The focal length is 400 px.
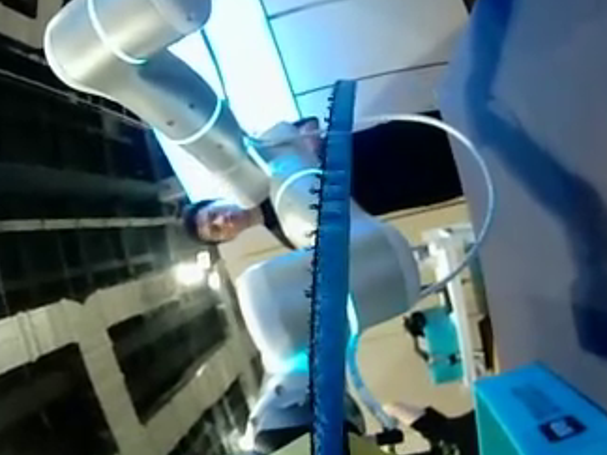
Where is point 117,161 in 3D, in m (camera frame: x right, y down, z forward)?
(-2.423, -0.915, 4.735)

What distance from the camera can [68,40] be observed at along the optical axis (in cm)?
34.5

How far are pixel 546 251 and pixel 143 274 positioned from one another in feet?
15.977

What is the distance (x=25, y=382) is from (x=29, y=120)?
2.728 meters

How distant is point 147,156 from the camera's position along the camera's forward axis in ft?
17.350

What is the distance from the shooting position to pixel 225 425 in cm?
512.0

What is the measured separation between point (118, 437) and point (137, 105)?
13.867 ft

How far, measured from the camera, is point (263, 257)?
93.52 inches

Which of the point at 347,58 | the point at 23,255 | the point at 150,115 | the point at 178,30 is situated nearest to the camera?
the point at 178,30

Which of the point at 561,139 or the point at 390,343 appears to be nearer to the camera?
the point at 561,139

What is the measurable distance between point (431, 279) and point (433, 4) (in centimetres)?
163.4

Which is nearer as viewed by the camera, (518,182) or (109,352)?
(518,182)

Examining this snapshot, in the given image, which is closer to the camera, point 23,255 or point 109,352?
point 23,255

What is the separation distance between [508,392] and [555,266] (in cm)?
22.8

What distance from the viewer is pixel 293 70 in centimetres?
218.6

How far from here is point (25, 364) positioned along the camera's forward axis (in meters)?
2.844

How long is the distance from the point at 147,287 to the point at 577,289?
16.185 ft

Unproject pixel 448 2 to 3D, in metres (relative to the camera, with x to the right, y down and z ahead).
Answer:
(0.826, -1.388, 1.998)

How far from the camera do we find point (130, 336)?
166.18 inches

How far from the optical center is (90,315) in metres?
3.783

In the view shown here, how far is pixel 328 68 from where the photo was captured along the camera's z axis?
7.079 ft

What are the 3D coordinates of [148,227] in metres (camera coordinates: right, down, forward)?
(-2.068, -0.046, 5.039)

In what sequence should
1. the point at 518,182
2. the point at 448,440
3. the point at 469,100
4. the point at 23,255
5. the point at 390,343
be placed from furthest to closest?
the point at 23,255 > the point at 390,343 > the point at 448,440 > the point at 469,100 > the point at 518,182
